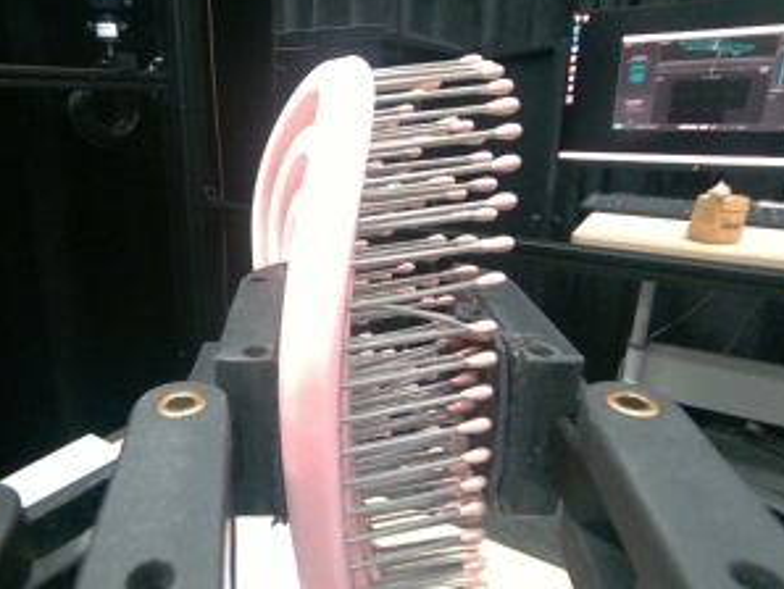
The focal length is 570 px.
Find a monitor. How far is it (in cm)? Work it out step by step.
Location: (719, 82)
Edge pixels: (720, 1), (720, 169)
Span in pixels = 169 - 1 = 168 px
Physical span ≈ 35.2 cm
Depth = focal length · physical span / span in pixels = 570 · 35.2 / 168 = 119.4 cm
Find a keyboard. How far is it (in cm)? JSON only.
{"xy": [777, 216], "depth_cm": 114.5}
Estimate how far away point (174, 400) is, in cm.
7.3
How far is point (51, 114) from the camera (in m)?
1.166
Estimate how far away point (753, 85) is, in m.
1.199
